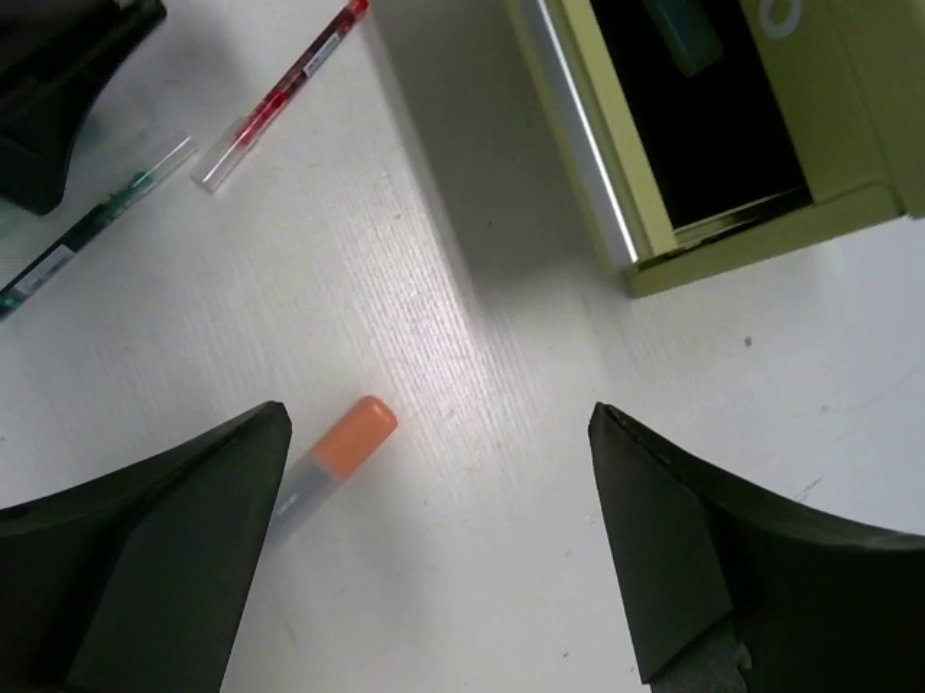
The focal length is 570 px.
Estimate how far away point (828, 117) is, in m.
0.194
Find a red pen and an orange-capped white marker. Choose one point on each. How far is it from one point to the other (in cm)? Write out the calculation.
Red pen: pixel (236, 143), depth ≈ 30.3 cm
Orange-capped white marker: pixel (370, 422), depth ≈ 29.7 cm
Offset in the image plane ≈ 16.6 cm
Depth offset = 30.3 - 29.7 = 0.6 cm
Distance = sqrt(offset in the image plane^2 + depth offset^2) = sqrt(16.6^2 + 0.6^2) = 16.6 cm
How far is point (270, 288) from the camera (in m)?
0.305
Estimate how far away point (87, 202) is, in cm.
28.8
